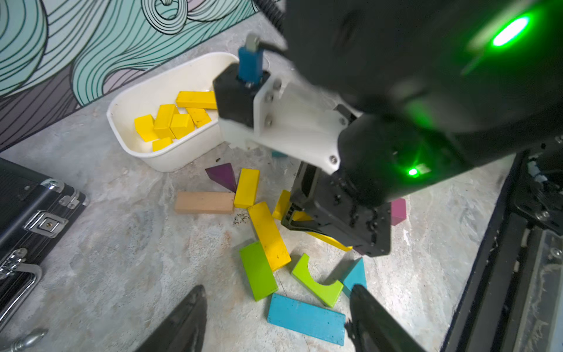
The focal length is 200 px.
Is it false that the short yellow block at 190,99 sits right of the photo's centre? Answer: Yes
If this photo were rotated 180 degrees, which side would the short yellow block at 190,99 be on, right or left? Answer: Right
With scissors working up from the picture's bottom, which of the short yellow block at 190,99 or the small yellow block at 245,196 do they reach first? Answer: The small yellow block
